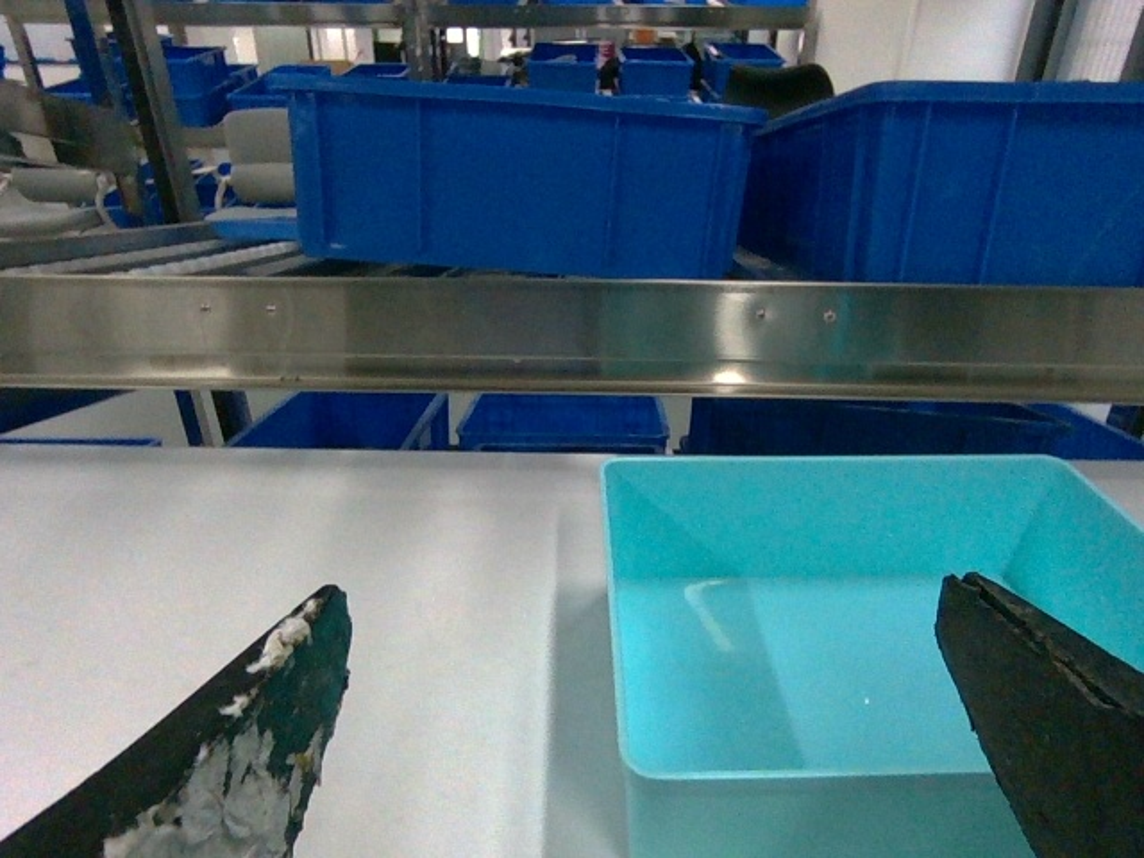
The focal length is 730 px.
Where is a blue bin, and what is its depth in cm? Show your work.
Position in the image: (891, 183)
Endpoints: (942, 83), (942, 281)
Size in the image = 281 − 83 = 198 px
Real size ≈ 15.1 cm
Distance from the camera = focal length × real size ÷ size in the image = 730 × 15.1 ÷ 198 = 55.7 cm
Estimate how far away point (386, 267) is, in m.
0.756
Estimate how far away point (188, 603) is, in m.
0.503
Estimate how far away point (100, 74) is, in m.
1.175
